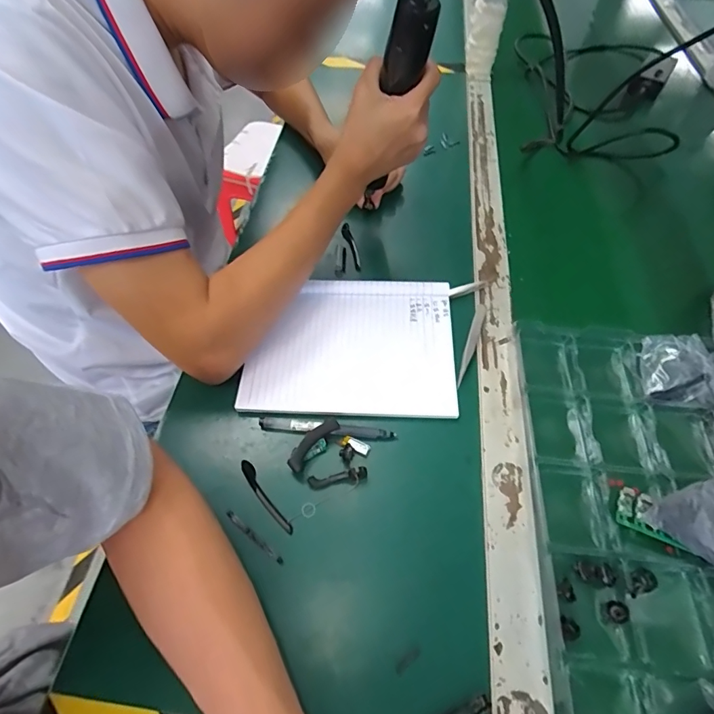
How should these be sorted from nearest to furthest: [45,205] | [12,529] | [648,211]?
[12,529], [45,205], [648,211]

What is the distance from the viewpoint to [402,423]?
1.334ft

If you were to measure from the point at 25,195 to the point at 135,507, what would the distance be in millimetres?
240

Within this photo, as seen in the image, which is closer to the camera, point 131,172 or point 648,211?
point 131,172

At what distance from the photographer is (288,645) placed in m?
0.31

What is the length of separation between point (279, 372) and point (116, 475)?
0.19 meters

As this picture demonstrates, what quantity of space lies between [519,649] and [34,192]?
47.8cm

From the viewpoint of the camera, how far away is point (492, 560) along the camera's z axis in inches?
13.53

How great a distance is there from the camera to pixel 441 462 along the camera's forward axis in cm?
38.9

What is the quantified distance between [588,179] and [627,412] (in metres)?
0.44

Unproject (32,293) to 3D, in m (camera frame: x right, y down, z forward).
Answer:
(-0.352, -0.069, 0.474)

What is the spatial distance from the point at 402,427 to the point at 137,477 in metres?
0.22

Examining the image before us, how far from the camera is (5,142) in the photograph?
0.31 meters

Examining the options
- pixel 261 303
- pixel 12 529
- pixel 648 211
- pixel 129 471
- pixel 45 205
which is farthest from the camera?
pixel 648 211

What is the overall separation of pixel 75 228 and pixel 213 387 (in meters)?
0.18

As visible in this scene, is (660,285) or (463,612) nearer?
(463,612)

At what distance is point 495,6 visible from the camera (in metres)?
0.73

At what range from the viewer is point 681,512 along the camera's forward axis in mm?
342

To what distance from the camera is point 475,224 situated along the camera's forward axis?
572 millimetres

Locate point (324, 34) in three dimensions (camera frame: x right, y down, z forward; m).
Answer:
(-0.033, -0.320, 0.433)

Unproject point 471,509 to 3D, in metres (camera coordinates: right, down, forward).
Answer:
(0.096, 0.127, 0.366)

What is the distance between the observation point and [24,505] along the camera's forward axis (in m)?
0.23

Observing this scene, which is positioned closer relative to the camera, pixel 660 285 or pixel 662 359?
pixel 662 359
